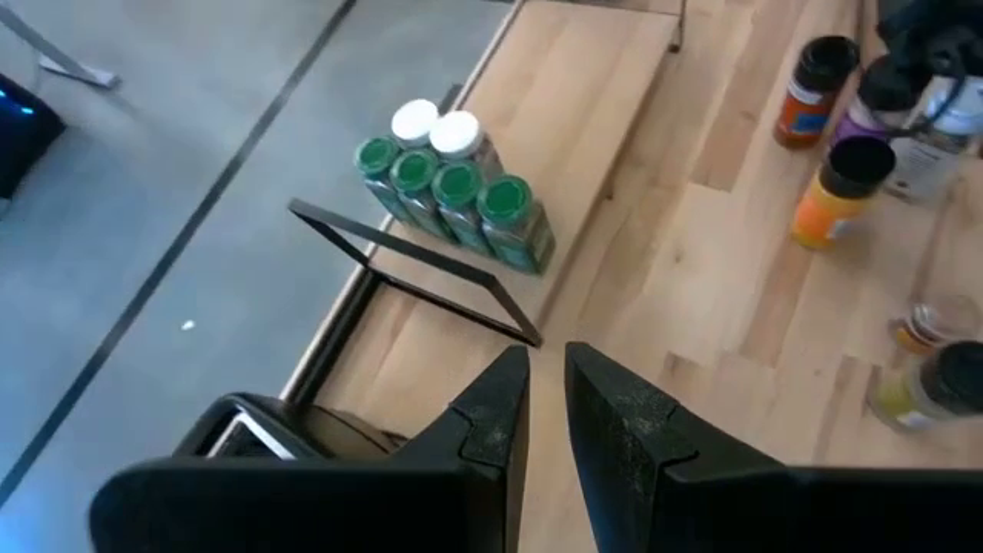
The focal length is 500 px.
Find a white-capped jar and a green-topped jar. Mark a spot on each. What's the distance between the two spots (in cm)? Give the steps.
White-capped jar: at (458, 137), depth ≈ 42.8 cm
Green-topped jar: at (516, 229), depth ≈ 39.3 cm
Offset across the image ≈ 9.6 cm
Depth offset = 42.8 − 39.3 = 3.5 cm
Distance = √(offset across the image² + depth offset²) = √(9.6² + 3.5²) = 10.2 cm
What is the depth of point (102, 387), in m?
1.65
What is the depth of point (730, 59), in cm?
56.8
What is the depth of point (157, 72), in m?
2.27
